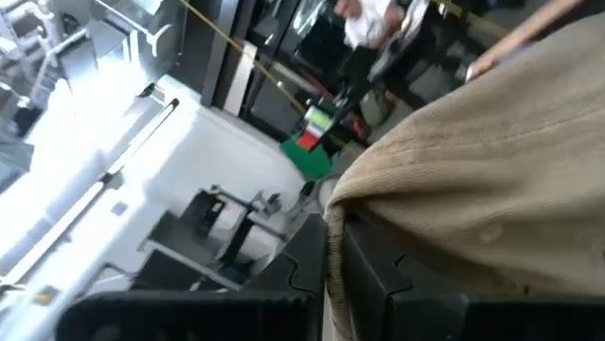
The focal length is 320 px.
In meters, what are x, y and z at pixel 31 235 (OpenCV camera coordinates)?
(-2.693, 0.646, 3.148)

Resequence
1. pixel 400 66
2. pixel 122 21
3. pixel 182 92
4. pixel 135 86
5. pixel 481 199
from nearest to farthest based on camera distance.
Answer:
pixel 481 199, pixel 400 66, pixel 122 21, pixel 135 86, pixel 182 92

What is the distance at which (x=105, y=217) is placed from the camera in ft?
12.618

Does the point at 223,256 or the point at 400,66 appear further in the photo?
the point at 223,256

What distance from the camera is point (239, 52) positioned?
4.116 metres

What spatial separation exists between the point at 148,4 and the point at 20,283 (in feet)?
9.596

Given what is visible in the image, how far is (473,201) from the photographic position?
0.341 ft

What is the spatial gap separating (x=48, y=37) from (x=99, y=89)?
2.596 ft

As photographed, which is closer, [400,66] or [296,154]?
[400,66]

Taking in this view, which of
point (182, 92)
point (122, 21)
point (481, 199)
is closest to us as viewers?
point (481, 199)

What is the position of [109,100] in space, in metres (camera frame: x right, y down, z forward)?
(-2.048, -0.742, 3.367)

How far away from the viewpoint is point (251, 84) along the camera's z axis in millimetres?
4570

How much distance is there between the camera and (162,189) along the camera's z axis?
14.178 feet

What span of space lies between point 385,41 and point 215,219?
233.7 centimetres

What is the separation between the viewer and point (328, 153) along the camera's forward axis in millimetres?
4591

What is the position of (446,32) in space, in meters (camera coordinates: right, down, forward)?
(0.991, -0.951, 2.178)

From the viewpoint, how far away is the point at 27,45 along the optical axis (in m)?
2.263

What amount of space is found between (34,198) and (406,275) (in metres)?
3.870

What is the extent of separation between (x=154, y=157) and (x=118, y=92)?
112.1 cm

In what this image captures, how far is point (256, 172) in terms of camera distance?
491.6 cm

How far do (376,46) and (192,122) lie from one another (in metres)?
3.034

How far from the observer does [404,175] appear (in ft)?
0.334
